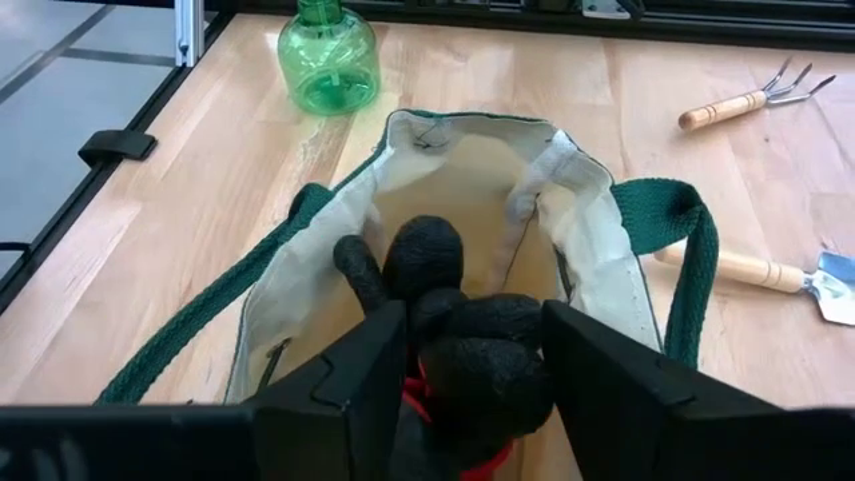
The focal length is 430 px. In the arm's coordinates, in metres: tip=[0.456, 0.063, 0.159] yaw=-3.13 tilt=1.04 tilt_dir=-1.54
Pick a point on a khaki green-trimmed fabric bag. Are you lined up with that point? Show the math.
Khaki green-trimmed fabric bag: pixel (556, 226)
Going straight down, the gripper lands at: (471, 318)
Gap right in the picture ≈ 0.039 m
Gap up in the picture ≈ 0.059 m
Picture right, in the arm's axes = (cos(yaw), sin(yaw)) = (cos(-3.13), sin(-3.13)) = (-1.000, -0.012)
Picture up, in the arm's axes = (-sin(yaw), cos(yaw)) = (0.012, -1.000)
Move = gap right × picture right + gap up × picture up = 0.039 × (-1.000, -0.012) + 0.059 × (0.012, -1.000) = (-0.038, -0.059) m
Target = tip + move = (0.456, 0.063) + (-0.038, -0.059) = (0.418, 0.004) m
Distance to move = √((-0.038)² + (-0.059)²) = 0.070 m
Lined up (within 0.02 m)? 0.070 ≥ 0.02, so no
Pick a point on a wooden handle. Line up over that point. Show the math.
Wooden handle: pixel (731, 107)
Going straight down, the gripper lands at: (471, 318)
Gap right in the picture ≈ 0.247 m
Gap up in the picture ≈ 0.271 m
Picture right, in the arm's axes = (cos(yaw), sin(yaw)) = (cos(-3.13), sin(-3.13)) = (-1.000, -0.012)
Picture up, in the arm's axes = (-sin(yaw), cos(yaw)) = (0.012, -1.000)
Move = gap right × picture right + gap up × picture up = 0.247 × (-1.000, -0.012) + 0.271 × (0.012, -1.000) = (-0.244, -0.274) m
Target = tip + move = (0.456, 0.063) + (-0.244, -0.274) = (0.212, -0.211) m
Distance to move = √((-0.244)² + (-0.274)²) = 0.367 m
Lined up before moving (within 0.02 m)? 0.367 ≥ 0.02, so no
